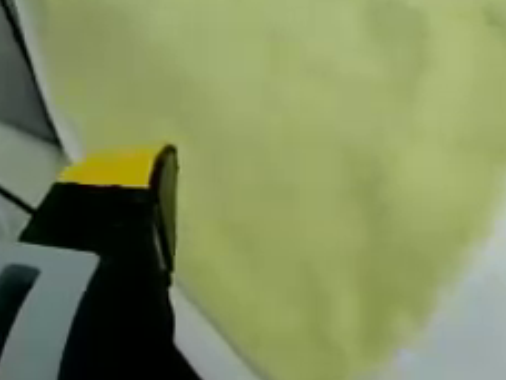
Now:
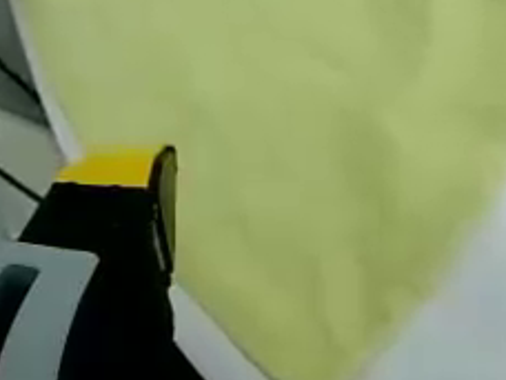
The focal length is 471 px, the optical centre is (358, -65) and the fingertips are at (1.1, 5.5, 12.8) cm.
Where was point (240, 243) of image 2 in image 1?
[243, 255]
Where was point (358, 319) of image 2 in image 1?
[357, 333]
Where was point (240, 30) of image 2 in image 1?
[245, 56]
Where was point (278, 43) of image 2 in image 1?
[282, 70]
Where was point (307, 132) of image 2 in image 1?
[310, 155]
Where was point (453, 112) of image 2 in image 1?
[453, 140]
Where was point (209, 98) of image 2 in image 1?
[213, 120]
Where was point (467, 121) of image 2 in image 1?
[466, 149]
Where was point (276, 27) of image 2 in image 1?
[280, 56]
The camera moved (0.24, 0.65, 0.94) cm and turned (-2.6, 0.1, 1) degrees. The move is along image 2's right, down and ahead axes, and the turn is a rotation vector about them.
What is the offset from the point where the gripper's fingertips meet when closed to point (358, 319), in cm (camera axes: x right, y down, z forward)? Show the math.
Same point in image 1: (357, 333)
Lens distortion: too large to triangulate
Depth by eye ≈ 11.1 cm
Right of the camera ≈ 0.0 cm
Down from the camera ≈ 12.0 cm
Offset = (right, down, depth) − fingertips = (0.0, 12.0, 11.1) − (1.1, 5.5, 12.8) = (-1.1, 6.5, -1.7) cm
Is that point where the fingertips would close? no
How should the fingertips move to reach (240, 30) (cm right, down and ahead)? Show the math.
Same point in image 1: (245, 56)
Lens distortion: small
With the camera's turn undone = (245, 56) rotated by (2.6, -0.1, -1) degrees = (247, 35)
Parallax in x = 247 − 240 = 7 px, too small to triangulate
Depth by eye ≈ 21.7 cm
Right of the camera ≈ -5.6 cm
Down from the camera ≈ 4.5 cm
Offset = (right, down, depth) − fingertips = (-5.6, 4.5, 21.7) − (1.1, 5.5, 12.8) = (-6.7, -1.0, 8.9) cm
Is that point where the fingertips would close? no
